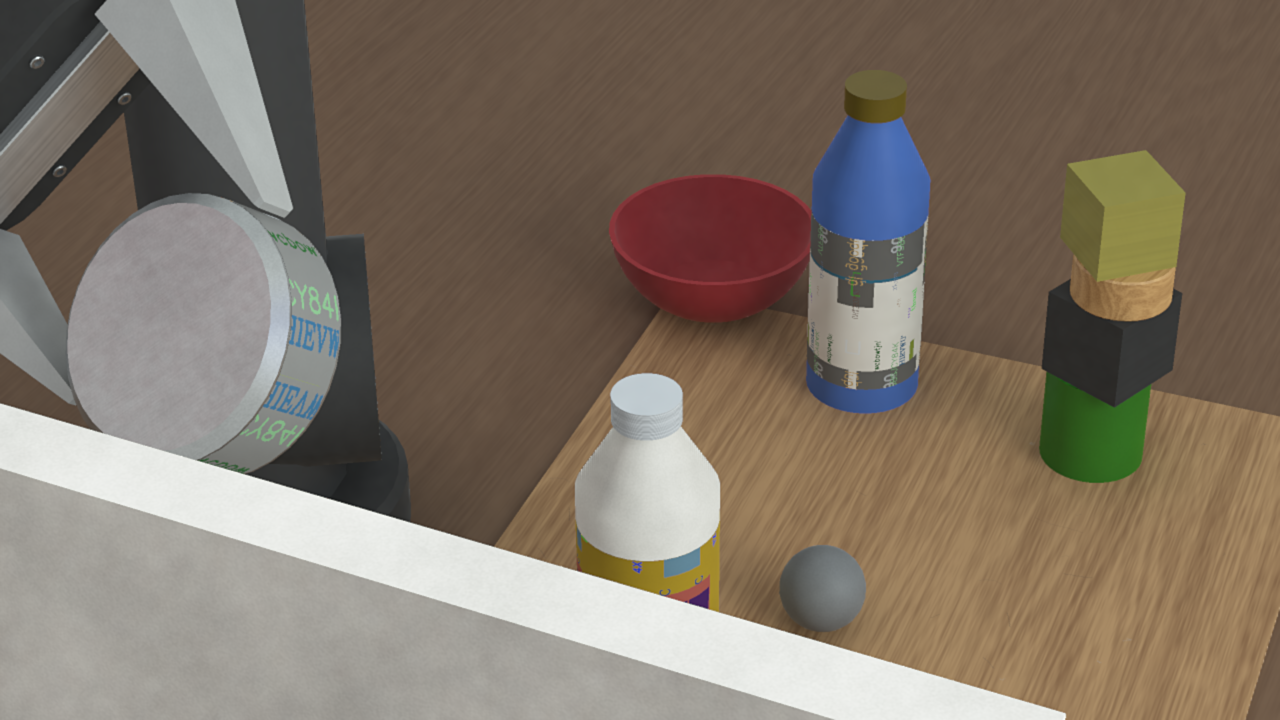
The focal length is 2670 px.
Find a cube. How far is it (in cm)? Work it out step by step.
Position in the image: (1107, 347)
Edges: (1044, 338), (1174, 351)
Size in the image = √((1174 − 1044)² + (351 − 338)²) = 131 px
Actual size ≈ 6.3 cm
Depth = focal length × actual size ÷ size in the image = 2670 × 6.3 ÷ 131 = 128.4 cm
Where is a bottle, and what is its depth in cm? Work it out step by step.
Position in the image: (868, 254)
Edges: (862, 412), (875, 70)
Size in the image = √((875 − 862)² + (412 − 70)²) = 342 px
Actual size ≈ 18.1 cm
Depth = focal length × actual size ÷ size in the image = 2670 × 18.1 ÷ 342 = 141.3 cm
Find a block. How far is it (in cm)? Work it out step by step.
Position in the image: (1122, 215)
Edges: (1061, 226), (1183, 205)
Size in the image = √((1183 − 1061)² + (226 − 205)²) = 124 px
Actual size ≈ 6.0 cm
Depth = focal length × actual size ÷ size in the image = 2670 × 6.0 ÷ 124 = 129.2 cm
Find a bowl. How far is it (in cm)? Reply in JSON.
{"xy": [712, 245], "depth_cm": 148.3}
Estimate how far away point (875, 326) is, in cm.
133.8
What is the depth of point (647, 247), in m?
1.469
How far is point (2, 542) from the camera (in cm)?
59.8
